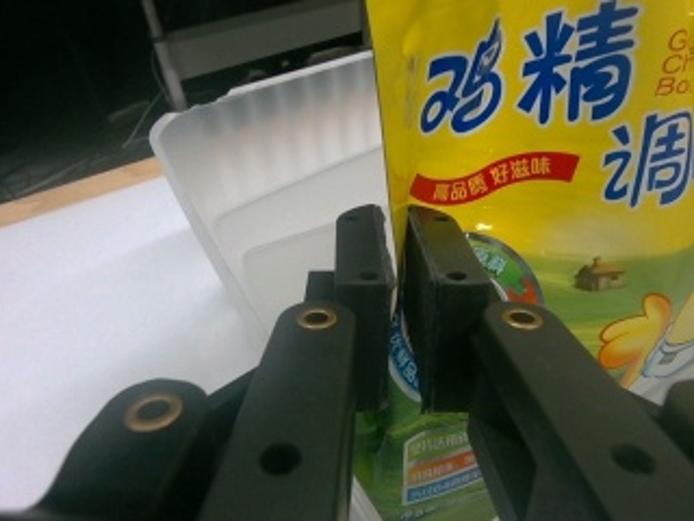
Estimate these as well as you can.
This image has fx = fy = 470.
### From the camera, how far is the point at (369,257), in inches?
About 3.6 in.

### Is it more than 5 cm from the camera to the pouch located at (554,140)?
yes

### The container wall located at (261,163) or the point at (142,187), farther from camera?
The point at (142,187), it's more distant.

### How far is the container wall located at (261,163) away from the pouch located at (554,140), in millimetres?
Around 159 mm, point to point.

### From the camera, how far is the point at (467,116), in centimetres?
10.3 cm from the camera.

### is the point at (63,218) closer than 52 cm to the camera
yes

